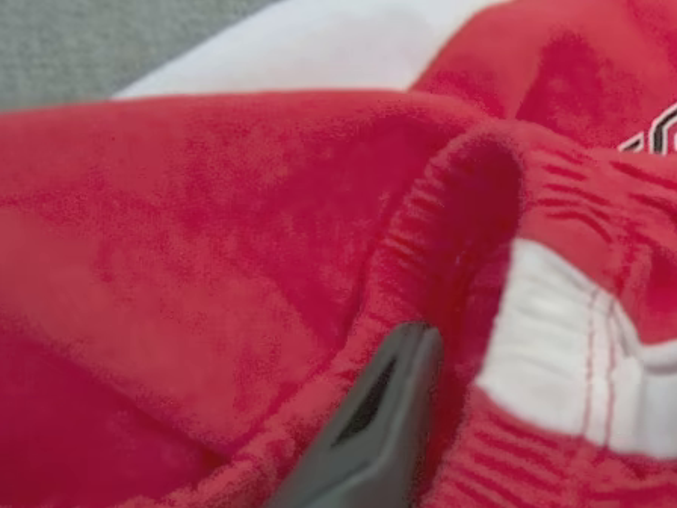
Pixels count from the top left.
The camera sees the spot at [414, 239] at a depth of 109 mm.
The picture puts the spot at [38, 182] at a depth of 103 mm.
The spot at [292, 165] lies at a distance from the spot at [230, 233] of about 12 mm.
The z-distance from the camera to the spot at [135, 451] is 100 mm.
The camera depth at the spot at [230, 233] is 108 mm.
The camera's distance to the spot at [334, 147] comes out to 109 mm.
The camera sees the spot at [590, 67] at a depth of 128 mm.
